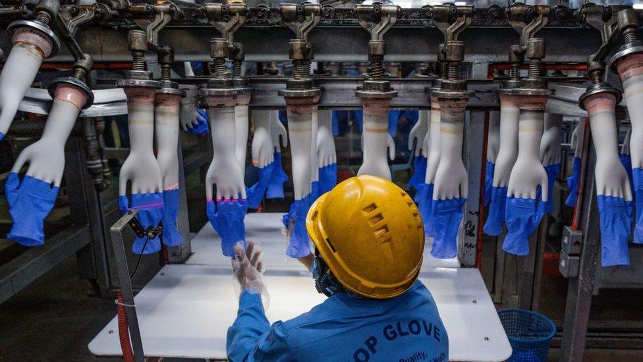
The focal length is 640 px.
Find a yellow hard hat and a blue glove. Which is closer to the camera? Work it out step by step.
Yellow hard hat: pixel (369, 235), depth ≈ 121.6 cm
Blue glove: pixel (29, 208), depth ≈ 139.3 cm
Comparison: 121.6 < 139.3
Answer: yellow hard hat
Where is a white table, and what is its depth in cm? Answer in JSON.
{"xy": [211, 302], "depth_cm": 193.8}
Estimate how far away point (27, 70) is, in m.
1.393
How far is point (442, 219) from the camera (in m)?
1.696
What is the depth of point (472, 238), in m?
2.182
